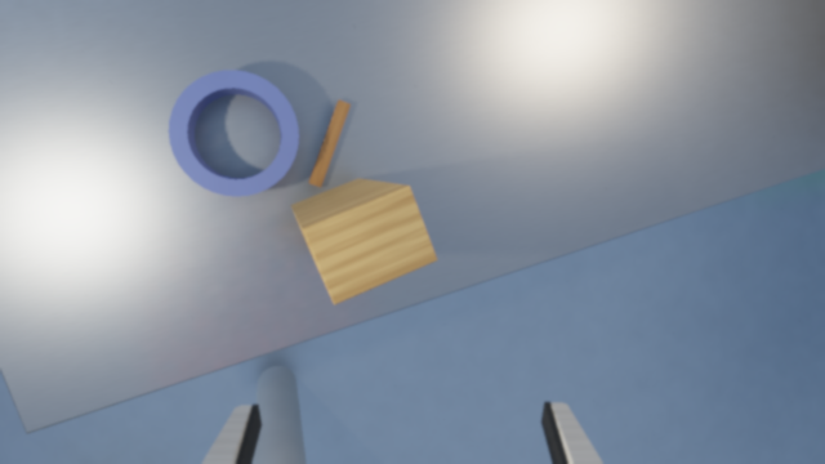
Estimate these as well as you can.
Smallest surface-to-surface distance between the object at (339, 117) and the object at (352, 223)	0.005 metres
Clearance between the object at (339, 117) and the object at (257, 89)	0.021 metres
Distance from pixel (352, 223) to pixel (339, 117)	0.223 metres
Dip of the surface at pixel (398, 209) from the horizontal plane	0°
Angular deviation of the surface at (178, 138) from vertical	90°
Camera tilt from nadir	15°
